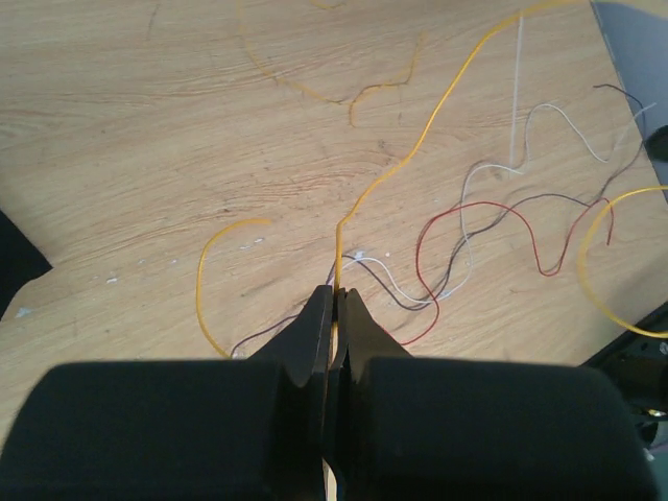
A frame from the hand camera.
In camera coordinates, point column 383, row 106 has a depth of 46.8 cm.
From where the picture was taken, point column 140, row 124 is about 37.2 cm away.
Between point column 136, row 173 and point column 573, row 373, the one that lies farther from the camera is point column 136, row 173.
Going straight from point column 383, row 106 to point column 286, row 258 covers 21.1 cm.
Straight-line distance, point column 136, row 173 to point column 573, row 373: 39.5 cm.
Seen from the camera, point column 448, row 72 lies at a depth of 50.7 cm.
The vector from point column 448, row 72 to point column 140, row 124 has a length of 36.4 cm.
